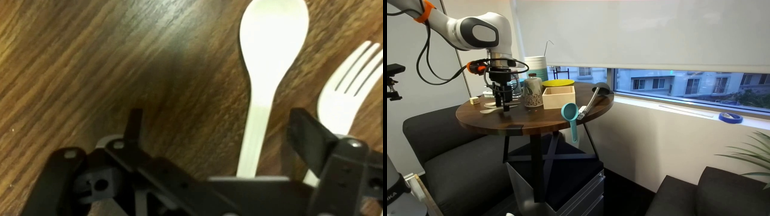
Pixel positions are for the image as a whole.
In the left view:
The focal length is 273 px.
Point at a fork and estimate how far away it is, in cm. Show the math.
Pixel: (336, 108)
Edge pixels: (335, 70), (369, 93)
Size in pixels = √((369 − 335)² + (93 − 70)²) = 41 px
True size ≈ 2.4 cm
Distance from the camera = focal length × true size / size in pixels = 273 × 2.4 / 41 = 16.0 cm
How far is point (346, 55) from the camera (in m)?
0.16
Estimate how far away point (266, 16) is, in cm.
15.9
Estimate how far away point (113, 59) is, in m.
0.16
